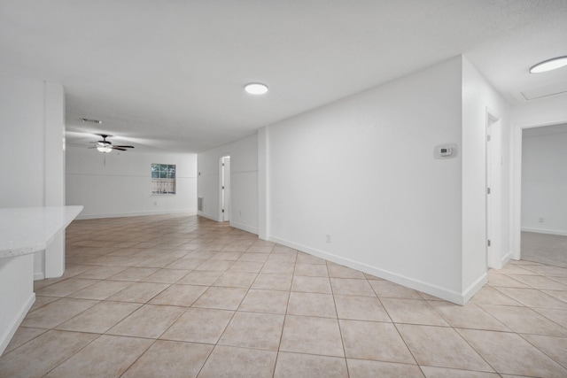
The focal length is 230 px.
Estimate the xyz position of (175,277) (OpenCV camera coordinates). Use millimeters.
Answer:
(-1370, 1128, 2893)

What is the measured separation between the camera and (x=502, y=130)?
3.24 metres

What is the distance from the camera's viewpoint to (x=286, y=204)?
4406mm

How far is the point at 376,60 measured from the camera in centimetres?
228

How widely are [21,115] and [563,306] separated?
20.1 ft

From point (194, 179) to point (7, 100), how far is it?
25.3ft

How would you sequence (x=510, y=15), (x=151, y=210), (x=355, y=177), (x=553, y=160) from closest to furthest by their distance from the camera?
(x=510, y=15) → (x=355, y=177) → (x=553, y=160) → (x=151, y=210)

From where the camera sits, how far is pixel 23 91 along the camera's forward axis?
2.69 m

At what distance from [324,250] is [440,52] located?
9.24 ft

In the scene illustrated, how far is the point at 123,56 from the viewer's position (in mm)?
2199

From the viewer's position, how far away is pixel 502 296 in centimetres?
237

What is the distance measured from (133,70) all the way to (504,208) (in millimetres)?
5178

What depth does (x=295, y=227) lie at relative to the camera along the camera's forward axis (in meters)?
4.20

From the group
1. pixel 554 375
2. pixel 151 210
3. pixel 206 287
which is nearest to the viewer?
pixel 554 375

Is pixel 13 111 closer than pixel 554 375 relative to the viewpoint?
No

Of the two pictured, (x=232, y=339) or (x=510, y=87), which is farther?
(x=510, y=87)

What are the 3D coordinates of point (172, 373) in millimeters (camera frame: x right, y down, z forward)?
(-686, 1137, 1401)

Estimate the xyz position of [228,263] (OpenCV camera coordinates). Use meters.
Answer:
(-0.84, 1.13, 3.44)

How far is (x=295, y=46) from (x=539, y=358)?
2951mm

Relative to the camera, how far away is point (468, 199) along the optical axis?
88.3 inches

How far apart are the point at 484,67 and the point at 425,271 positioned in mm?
2253

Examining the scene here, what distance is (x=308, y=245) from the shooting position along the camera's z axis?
3.91 m

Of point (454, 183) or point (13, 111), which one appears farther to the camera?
point (13, 111)
